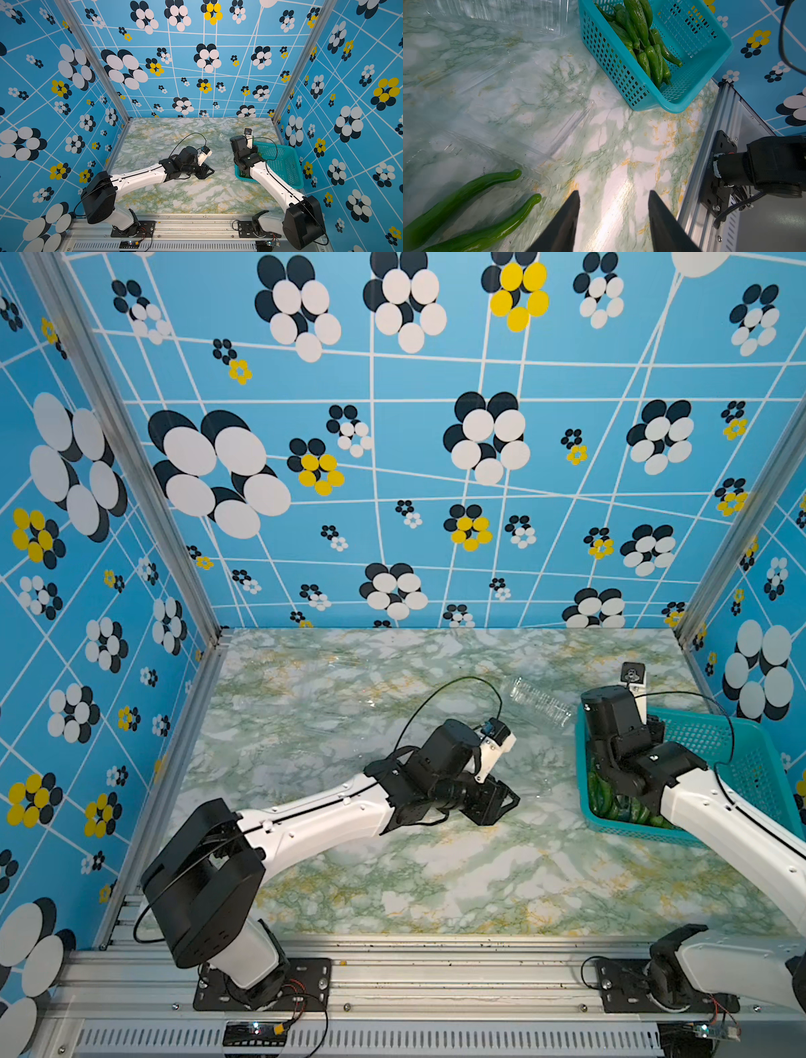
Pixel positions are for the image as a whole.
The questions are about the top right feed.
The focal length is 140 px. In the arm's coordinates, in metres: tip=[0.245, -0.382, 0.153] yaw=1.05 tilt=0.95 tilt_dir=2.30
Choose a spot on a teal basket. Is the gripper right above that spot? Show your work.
Teal basket: at (675, 109)
Spot straight below the gripper: (574, 190)
Gap right in the picture: about 0.110 m
Gap up in the picture: about 0.098 m
Picture right, in the arm's axes = (cos(yaw), sin(yaw)) = (cos(1.05), sin(1.05)) = (0.498, 0.867)
Picture up, in the arm's axes = (-sin(yaw), cos(yaw)) = (-0.867, 0.498)
Move = gap right * picture right + gap up * picture up = 0.110 * (0.498, 0.867) + 0.098 * (-0.867, 0.498) = (-0.030, 0.144) m
Target = tip + move = (0.245, -0.382) + (-0.030, 0.144) = (0.215, -0.238) m
Distance to move = sqrt((-0.030)^2 + 0.144^2) = 0.147 m
Lined up (within 0.02 m)? 0.147 >= 0.02, so no
